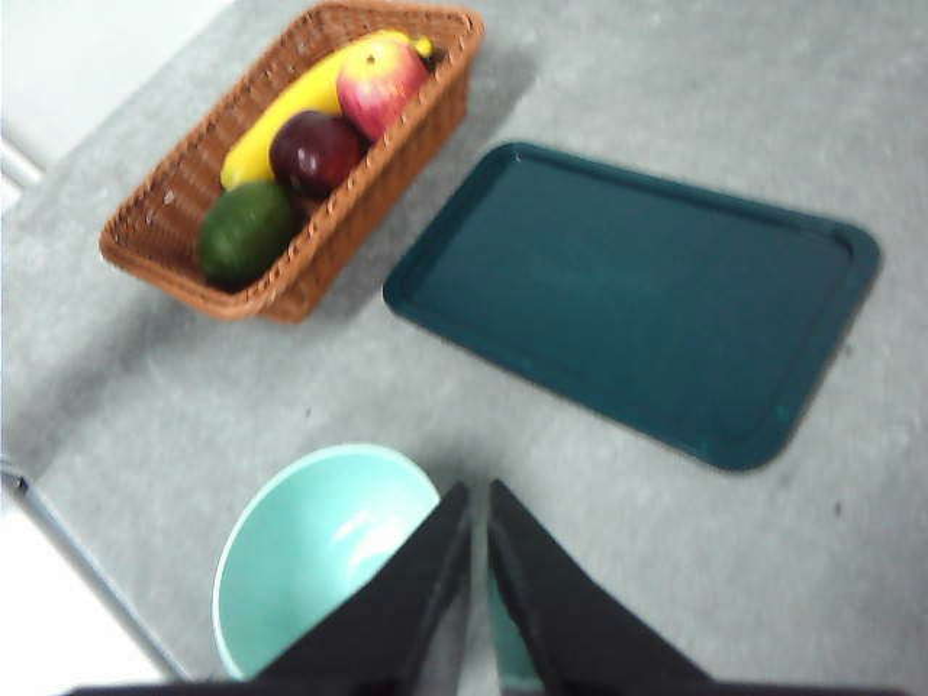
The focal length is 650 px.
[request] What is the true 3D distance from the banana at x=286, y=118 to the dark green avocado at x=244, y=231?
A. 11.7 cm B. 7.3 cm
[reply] A.
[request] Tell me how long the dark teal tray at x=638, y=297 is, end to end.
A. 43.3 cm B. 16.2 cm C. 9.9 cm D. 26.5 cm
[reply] D.
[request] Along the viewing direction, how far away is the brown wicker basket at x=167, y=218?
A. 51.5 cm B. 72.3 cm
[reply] A.
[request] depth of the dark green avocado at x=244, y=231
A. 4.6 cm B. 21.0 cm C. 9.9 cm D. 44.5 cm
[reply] D.
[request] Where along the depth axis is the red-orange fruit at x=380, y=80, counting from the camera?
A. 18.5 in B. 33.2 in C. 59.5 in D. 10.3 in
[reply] A.
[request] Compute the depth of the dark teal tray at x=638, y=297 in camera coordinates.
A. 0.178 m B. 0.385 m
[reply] B.
